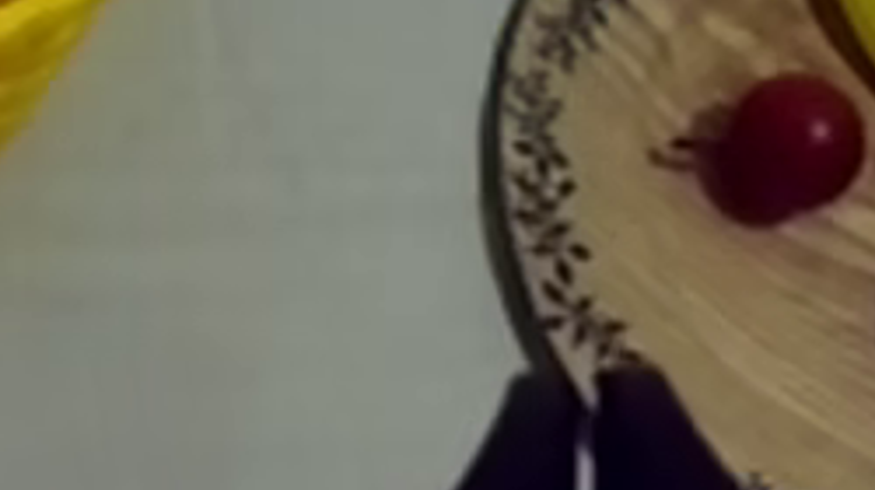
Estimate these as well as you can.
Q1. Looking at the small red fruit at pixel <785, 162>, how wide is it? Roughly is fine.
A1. 6 cm

